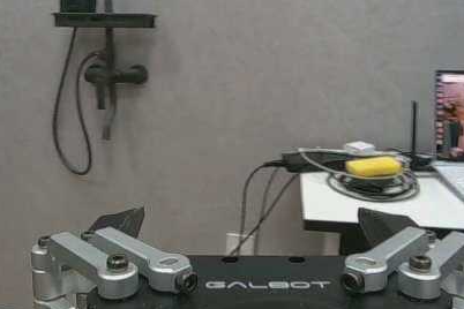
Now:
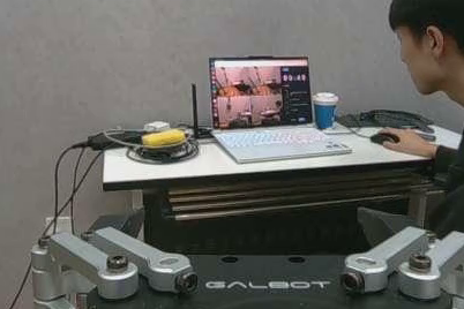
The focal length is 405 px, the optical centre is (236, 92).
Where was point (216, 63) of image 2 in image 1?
[444, 77]
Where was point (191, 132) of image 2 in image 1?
[406, 161]
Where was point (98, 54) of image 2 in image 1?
[297, 60]
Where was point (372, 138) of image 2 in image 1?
out of view
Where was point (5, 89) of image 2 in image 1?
[198, 94]
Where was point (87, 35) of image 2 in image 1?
[286, 38]
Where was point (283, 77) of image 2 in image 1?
out of view
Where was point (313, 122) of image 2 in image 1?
out of view
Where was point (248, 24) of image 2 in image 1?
out of view
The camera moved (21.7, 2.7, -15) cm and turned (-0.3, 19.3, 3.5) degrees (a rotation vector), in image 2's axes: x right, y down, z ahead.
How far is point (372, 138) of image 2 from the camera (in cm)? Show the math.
In image 1: out of view, so can't triangulate
Depth ≈ 120.6 cm
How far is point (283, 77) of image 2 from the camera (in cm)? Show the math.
In image 1: out of view, so can't triangulate
Depth ≈ 126.1 cm
